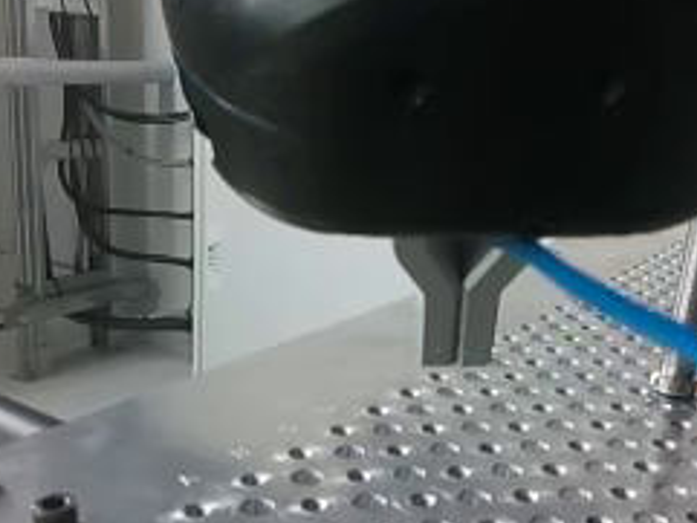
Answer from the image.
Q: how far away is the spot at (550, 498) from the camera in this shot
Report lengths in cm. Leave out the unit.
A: 23
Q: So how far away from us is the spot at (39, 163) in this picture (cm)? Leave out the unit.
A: 197
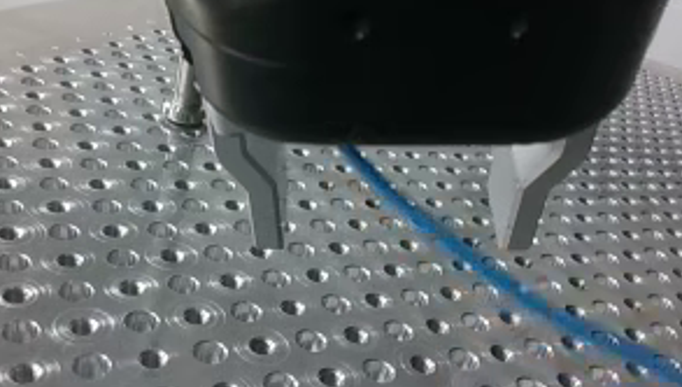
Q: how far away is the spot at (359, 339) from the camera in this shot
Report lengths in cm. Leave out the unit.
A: 20
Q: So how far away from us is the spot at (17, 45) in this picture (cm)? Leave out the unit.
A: 33
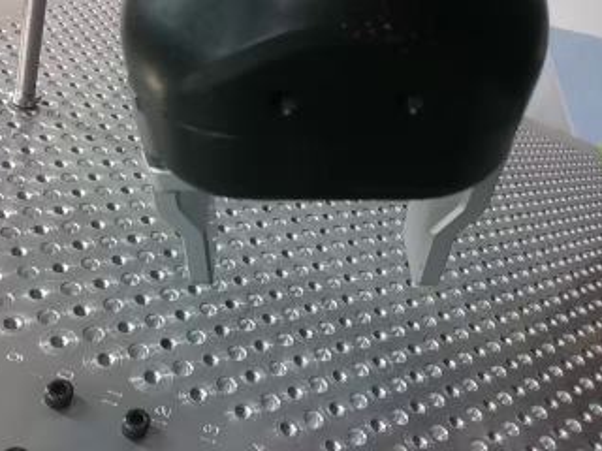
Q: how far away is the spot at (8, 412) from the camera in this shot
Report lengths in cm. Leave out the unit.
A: 19
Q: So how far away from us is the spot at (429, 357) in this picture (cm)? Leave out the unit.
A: 31
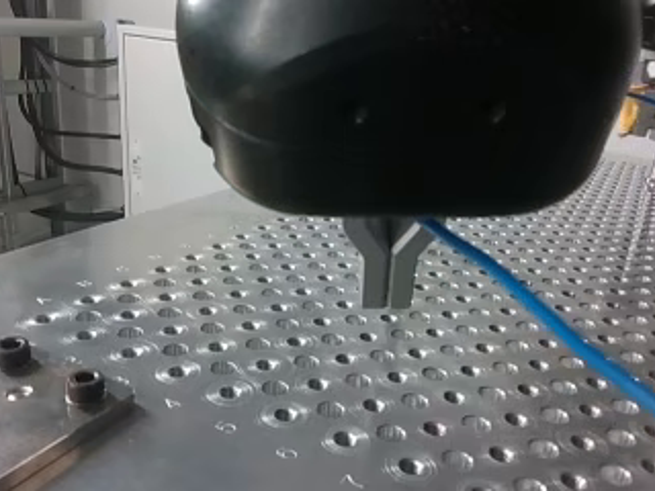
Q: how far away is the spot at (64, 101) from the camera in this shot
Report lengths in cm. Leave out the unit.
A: 204
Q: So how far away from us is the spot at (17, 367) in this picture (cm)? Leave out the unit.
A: 19
